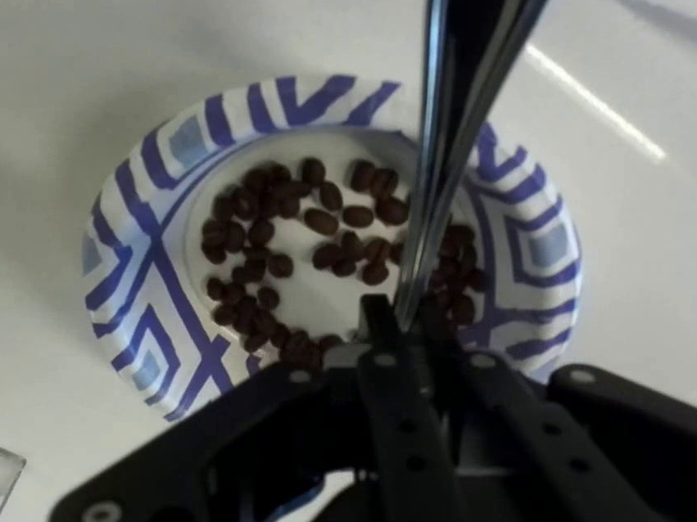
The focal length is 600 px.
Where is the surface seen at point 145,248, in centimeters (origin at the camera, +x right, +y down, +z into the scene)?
(-6.7, -0.4, 19.2)

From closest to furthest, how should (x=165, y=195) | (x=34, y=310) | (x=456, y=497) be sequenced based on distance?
(x=456, y=497), (x=165, y=195), (x=34, y=310)

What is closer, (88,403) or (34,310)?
(34,310)

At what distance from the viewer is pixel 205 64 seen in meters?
0.176

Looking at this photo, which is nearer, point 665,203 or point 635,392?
point 635,392

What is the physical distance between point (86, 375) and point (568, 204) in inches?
8.03

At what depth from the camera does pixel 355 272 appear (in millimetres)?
215

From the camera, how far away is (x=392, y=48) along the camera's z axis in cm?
17.4

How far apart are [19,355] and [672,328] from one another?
0.261 m

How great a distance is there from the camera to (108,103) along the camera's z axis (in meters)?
0.182

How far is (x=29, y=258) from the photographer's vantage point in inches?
8.53

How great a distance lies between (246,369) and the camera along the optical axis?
0.761 ft

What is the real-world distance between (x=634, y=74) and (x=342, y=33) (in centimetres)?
8.3

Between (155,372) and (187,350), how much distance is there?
16 mm

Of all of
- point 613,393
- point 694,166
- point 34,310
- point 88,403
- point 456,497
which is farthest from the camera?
point 88,403

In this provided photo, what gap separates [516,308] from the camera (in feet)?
0.670

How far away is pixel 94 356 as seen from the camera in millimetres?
246

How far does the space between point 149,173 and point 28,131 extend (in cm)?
5.8

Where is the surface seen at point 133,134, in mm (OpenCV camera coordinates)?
(-69, -41, 188)

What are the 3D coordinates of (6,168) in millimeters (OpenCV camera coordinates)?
(-116, -32, 194)

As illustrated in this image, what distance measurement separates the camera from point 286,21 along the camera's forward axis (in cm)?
16.9

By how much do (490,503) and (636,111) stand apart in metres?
0.139
